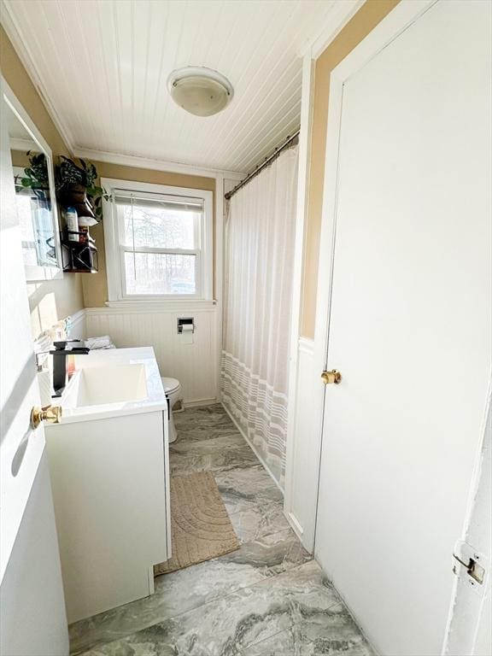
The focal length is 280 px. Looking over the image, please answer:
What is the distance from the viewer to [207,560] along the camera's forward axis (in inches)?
54.8

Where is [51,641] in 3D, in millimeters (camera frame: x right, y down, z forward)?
(-554, 893, 802)

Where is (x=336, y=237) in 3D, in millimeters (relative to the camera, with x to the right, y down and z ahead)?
(375, -372, 1159)

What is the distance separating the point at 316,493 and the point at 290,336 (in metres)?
0.78

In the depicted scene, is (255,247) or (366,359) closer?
(366,359)

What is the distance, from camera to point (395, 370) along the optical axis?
917mm

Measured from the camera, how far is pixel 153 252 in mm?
2658

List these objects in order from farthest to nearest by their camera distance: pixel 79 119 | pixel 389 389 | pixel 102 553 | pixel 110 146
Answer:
pixel 110 146 → pixel 79 119 → pixel 102 553 → pixel 389 389

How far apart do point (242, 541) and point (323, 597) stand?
447mm

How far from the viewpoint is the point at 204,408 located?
2982 mm

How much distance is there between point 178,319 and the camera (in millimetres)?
2822

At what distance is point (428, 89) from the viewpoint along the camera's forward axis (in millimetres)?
780

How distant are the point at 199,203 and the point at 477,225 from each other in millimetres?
2462

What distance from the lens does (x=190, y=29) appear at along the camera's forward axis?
1147 mm

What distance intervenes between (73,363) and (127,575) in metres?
1.01

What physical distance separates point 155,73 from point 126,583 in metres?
2.34

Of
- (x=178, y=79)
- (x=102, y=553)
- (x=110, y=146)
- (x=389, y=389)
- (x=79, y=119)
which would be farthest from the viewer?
(x=110, y=146)

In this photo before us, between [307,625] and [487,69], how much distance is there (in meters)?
1.88

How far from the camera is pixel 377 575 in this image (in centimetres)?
102

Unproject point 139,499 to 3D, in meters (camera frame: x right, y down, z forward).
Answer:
(-0.43, 0.69, 1.13)

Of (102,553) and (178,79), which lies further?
(178,79)

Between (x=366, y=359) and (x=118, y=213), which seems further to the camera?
(x=118, y=213)

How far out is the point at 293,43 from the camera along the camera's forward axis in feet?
4.01
